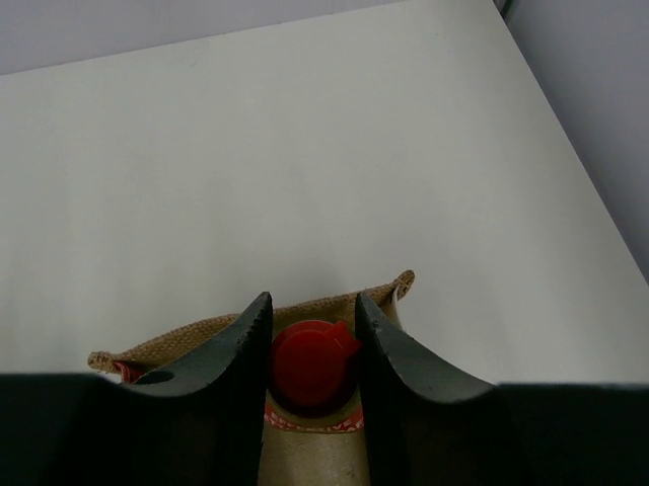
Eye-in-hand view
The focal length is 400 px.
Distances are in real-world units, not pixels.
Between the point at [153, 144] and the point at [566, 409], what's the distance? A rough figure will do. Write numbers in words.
Forty-one centimetres.
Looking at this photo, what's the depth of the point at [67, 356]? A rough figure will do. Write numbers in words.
Thirty-one centimetres.
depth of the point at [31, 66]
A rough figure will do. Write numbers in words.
Forty-one centimetres.
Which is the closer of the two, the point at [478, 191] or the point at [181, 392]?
The point at [181, 392].
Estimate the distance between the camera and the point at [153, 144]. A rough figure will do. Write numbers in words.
Thirty-eight centimetres.
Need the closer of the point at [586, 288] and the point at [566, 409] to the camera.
The point at [566, 409].
